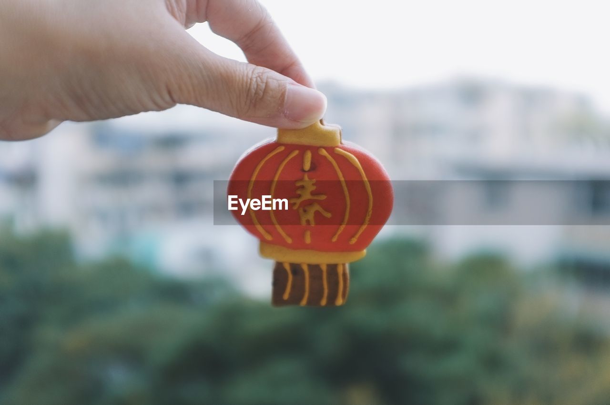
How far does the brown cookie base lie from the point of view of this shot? The distance between the lens and the brown cookie base is 324 mm.
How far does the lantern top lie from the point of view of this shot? The distance between the lens and the lantern top is 311 mm.
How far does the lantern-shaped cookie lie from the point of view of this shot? The distance between the lens and the lantern-shaped cookie is 311 mm.
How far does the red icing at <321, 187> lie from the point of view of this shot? The distance between the lens and the red icing at <321, 187> is 309 mm.
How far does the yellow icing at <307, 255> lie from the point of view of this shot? The distance between the lens and the yellow icing at <307, 255> is 322 mm.
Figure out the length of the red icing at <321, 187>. The span of the red icing at <321, 187> along its longest direction is 66 mm.
